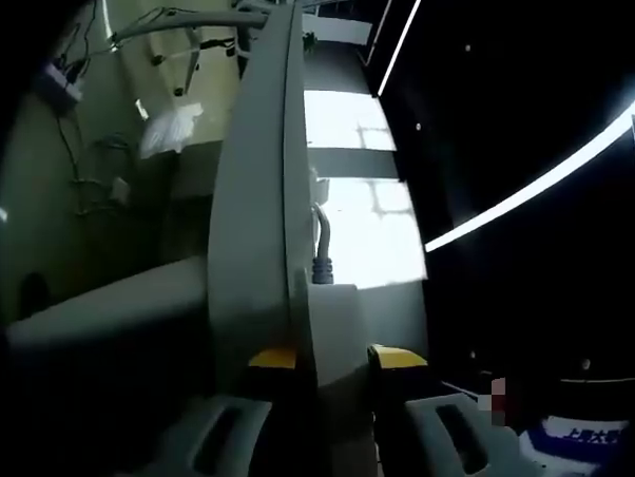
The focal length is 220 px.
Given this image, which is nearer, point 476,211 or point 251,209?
point 251,209

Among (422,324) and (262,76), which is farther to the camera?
(422,324)

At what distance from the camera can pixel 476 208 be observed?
2152 mm

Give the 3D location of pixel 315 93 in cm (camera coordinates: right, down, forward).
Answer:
(-8.6, -307.0, 398.8)

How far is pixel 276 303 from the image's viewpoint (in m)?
0.132

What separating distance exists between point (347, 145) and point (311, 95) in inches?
59.96

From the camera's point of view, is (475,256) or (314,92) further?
(314,92)

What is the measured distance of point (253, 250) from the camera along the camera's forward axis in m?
0.167

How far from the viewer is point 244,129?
20.0cm

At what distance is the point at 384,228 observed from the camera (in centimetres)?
328.0

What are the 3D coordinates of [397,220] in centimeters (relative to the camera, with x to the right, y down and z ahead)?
(125.0, -29.6, 334.1)

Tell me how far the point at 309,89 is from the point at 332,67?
1234 mm

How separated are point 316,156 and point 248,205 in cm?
355.7

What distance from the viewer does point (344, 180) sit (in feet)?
11.262

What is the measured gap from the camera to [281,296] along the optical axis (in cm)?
13.4

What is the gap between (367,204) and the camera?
3362mm

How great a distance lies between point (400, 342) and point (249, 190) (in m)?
3.319
